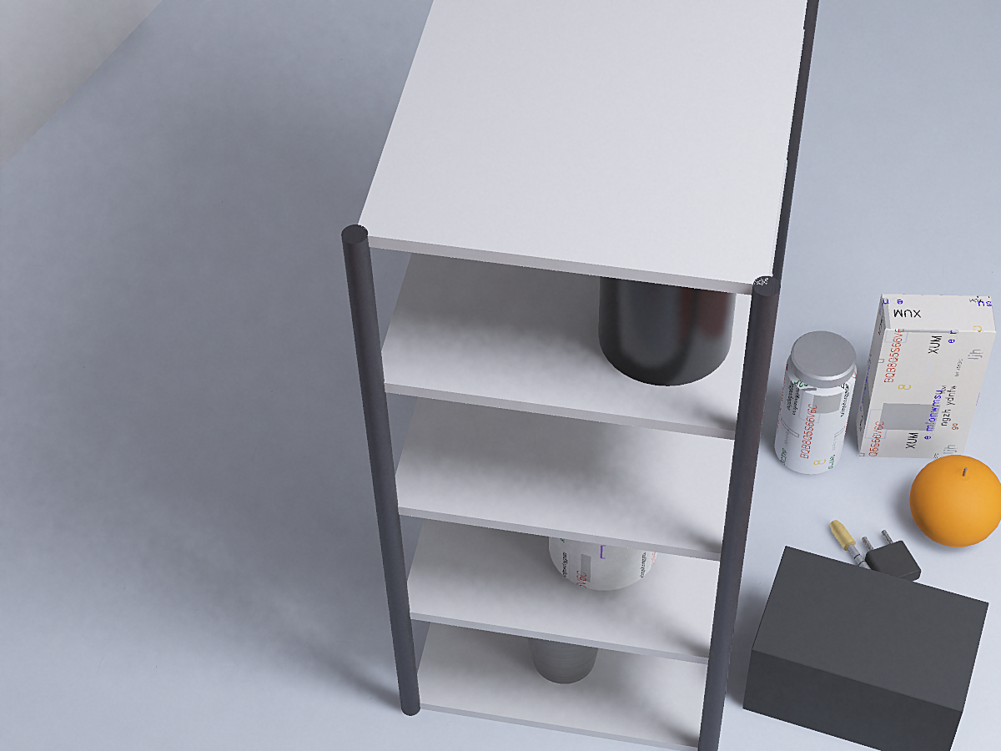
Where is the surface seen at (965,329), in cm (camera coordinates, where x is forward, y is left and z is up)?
(156.3, -38.8, 3.9)

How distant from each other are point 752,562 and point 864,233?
0.421m

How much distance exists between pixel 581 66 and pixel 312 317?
67.5 centimetres

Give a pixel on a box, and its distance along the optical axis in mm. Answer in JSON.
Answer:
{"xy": [924, 375], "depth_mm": 1608}

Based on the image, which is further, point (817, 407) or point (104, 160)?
point (104, 160)

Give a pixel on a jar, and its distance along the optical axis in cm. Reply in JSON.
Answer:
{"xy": [816, 402], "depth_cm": 160.5}

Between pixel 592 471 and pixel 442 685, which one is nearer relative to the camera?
pixel 592 471

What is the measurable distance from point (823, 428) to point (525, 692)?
13.73 inches

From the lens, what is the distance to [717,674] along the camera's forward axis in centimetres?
140.1

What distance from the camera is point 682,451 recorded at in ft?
4.437

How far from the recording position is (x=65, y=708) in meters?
1.553

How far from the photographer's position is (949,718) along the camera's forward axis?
1.440 meters

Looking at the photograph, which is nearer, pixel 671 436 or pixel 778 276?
pixel 671 436

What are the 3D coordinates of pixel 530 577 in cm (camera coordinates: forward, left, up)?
(145.0, -2.4, -15.6)

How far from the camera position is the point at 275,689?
1.560m

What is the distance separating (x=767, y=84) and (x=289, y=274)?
2.540 ft

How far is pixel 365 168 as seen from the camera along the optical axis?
195.5 centimetres

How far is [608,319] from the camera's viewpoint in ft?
3.933

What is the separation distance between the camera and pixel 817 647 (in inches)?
57.71
